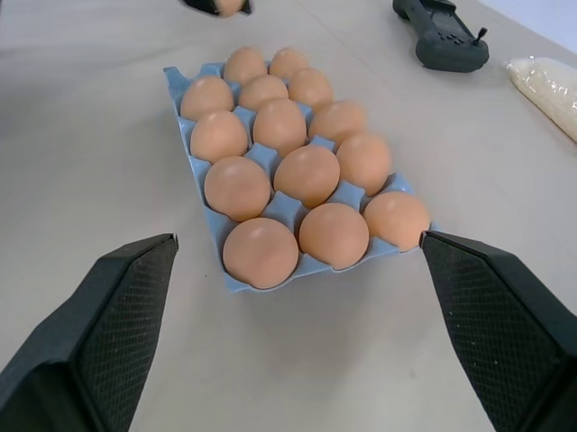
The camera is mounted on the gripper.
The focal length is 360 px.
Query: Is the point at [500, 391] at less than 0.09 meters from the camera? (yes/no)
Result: yes
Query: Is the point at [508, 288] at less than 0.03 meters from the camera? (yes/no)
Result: no
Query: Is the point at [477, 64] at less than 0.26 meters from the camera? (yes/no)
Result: no
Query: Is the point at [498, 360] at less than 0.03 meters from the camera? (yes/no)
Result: no
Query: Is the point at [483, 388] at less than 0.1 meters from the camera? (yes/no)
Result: yes
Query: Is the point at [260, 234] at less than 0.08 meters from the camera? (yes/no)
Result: no
